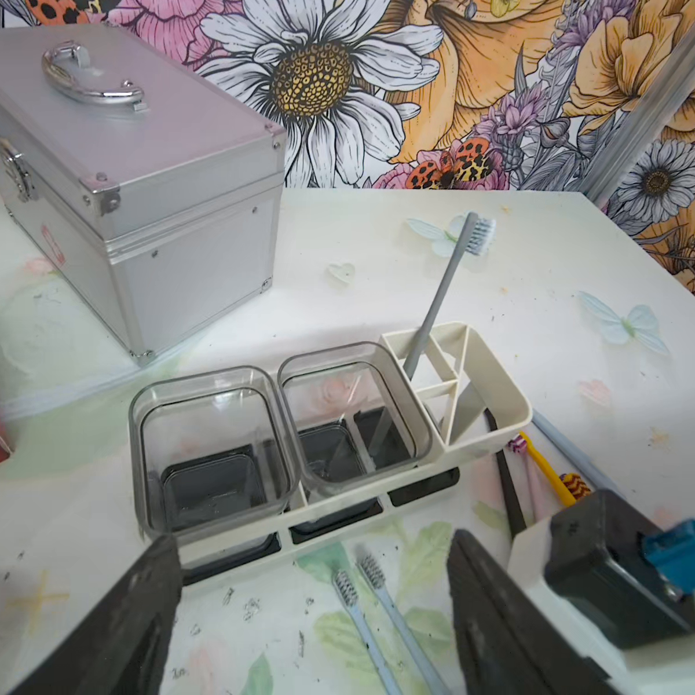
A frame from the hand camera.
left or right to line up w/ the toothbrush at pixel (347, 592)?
right

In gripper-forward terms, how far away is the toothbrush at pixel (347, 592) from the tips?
98 mm

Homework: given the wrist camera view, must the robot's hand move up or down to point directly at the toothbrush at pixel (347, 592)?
down

